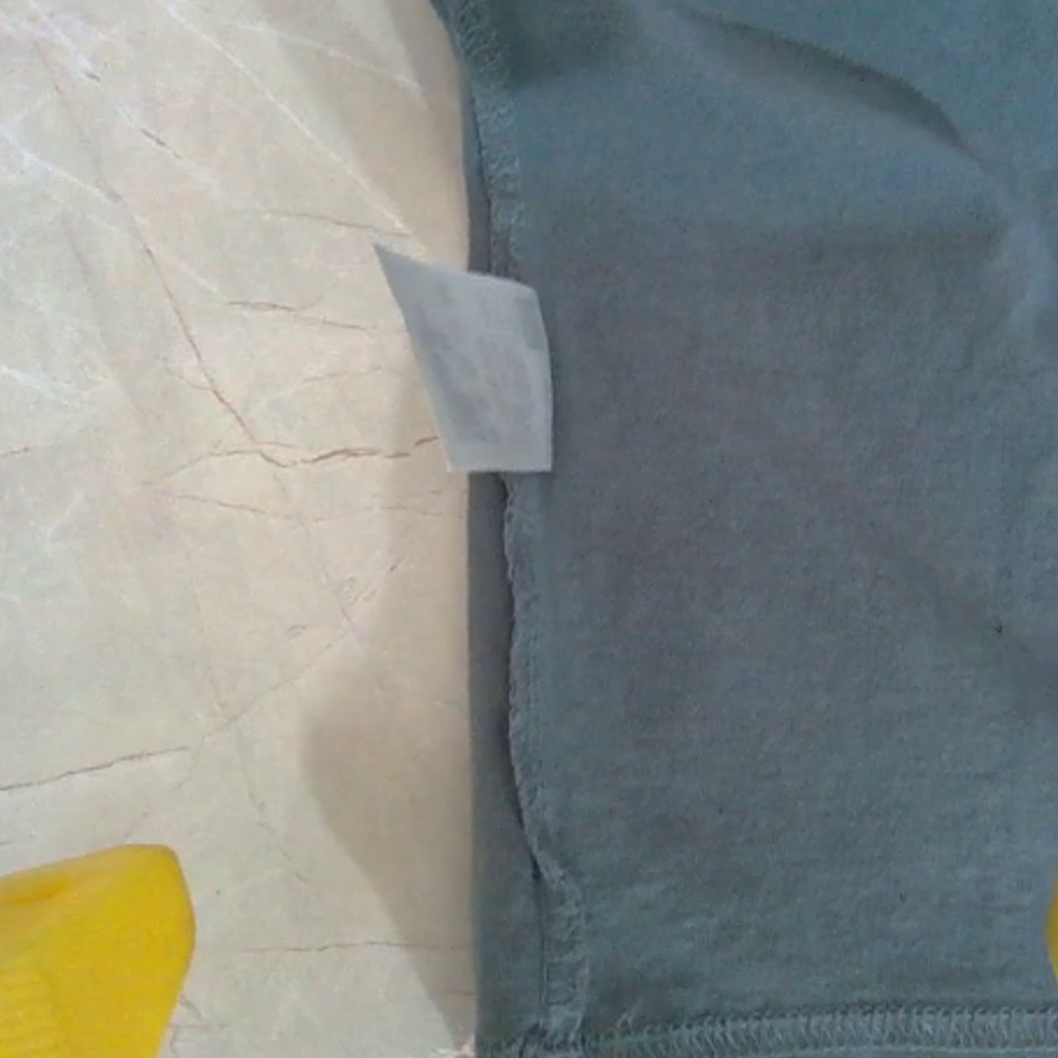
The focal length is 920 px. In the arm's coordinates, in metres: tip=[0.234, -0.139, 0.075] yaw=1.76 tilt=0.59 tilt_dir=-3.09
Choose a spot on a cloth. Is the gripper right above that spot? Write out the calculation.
Cloth: at (938, 552)
Spot straight below the gripper: (584, 808)
Error right in the picture ≈ 0.061 m
Error up in the picture ≈ 0.042 m
Picture right, in the arm's axes = (cos(yaw), sin(yaw)) = (cos(1.76), sin(1.76)) = (-0.188, 0.982)
Picture up, in the arm's axes = (-sin(yaw), cos(yaw)) = (-0.982, -0.188)
Move = error right × picture right + error up × picture up = 0.061 × (-0.188, 0.982) + 0.042 × (-0.982, -0.188) = (-0.053, 0.052) m
Goal = tip + move = (0.234, -0.139) + (-0.053, 0.052) = (0.181, -0.087) m
Length of the move = √((-0.053)² + 0.052²) = 0.074 m
Lined up (within 0.02 m)? 0.074 ≥ 0.02, so no
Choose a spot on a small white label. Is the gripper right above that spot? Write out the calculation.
Small white label: at (477, 336)
Spot straight below the gripper: (584, 808)
Error right in the picture ≈ -0.019 m
Error up in the picture ≈ 0.078 m
Picture right, in the arm's axes = (cos(yaw), sin(yaw)) = (cos(1.76), sin(1.76)) = (-0.188, 0.982)
Picture up, in the arm's axes = (-sin(yaw), cos(yaw)) = (-0.982, -0.188)
Move = error right × picture right + error up × picture up = -0.019 × (-0.188, 0.982) + 0.078 × (-0.982, -0.188) = (-0.073, -0.033) m
Goal = tip + move = (0.234, -0.139) + (-0.073, -0.033) = (0.161, -0.172) m
Length of the move = √((-0.073)² + (-0.033)²) = 0.080 m
Lined up (within 0.02 m)? 0.080 ≥ 0.02, so no
